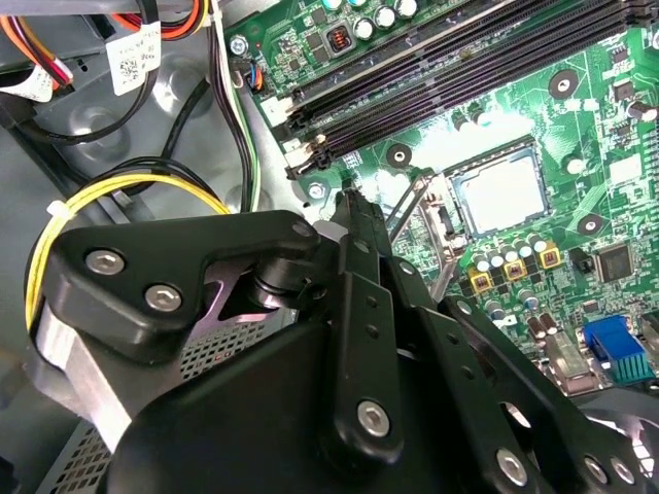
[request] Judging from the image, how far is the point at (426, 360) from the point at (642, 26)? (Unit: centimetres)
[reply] 15.9 centimetres
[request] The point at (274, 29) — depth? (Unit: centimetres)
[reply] 16.9 centimetres
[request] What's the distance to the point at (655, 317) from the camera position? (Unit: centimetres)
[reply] 23.3 centimetres
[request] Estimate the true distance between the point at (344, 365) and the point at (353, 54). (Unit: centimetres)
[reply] 13.9 centimetres
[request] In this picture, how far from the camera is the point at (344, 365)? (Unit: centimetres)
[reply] 7.3 centimetres
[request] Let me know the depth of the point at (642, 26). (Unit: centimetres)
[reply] 15.3 centimetres
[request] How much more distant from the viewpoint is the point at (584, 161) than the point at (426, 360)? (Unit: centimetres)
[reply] 10.1 centimetres
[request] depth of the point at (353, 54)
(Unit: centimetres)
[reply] 16.9 centimetres
